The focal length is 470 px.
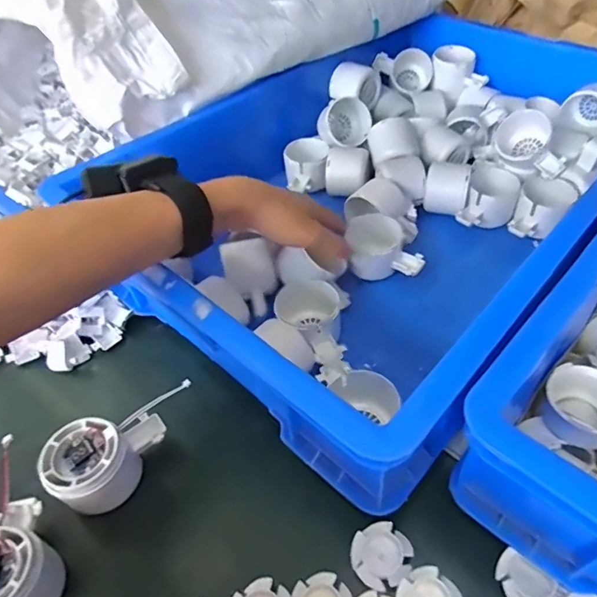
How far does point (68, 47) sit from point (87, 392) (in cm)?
31.7

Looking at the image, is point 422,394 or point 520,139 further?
point 520,139

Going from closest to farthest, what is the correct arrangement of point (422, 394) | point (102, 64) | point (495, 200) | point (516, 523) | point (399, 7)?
1. point (422, 394)
2. point (516, 523)
3. point (102, 64)
4. point (495, 200)
5. point (399, 7)

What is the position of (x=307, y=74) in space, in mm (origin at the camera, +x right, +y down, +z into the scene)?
(13, -284, 599)

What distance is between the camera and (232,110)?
551 millimetres

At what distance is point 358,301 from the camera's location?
466mm

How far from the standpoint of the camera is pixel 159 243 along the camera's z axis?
0.319 metres

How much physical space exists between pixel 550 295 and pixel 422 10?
1.653 feet

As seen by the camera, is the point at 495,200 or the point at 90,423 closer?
the point at 90,423

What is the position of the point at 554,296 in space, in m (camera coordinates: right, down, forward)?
(0.177, -0.001, 0.308)

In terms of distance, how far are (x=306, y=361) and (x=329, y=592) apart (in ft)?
0.555

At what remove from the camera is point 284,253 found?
0.463 meters

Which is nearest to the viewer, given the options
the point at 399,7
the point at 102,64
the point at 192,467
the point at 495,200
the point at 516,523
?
the point at 516,523

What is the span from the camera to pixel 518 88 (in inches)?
25.86

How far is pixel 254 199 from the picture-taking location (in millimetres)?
358

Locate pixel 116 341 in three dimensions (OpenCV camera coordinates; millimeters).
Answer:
(-179, 44, 477)

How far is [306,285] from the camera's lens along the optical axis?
0.431m

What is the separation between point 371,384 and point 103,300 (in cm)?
29.8

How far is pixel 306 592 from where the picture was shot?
0.306 m

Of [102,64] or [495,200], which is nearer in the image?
[102,64]

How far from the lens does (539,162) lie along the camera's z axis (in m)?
0.504

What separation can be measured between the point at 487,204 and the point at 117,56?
40.7 centimetres

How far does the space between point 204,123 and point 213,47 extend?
8.6cm
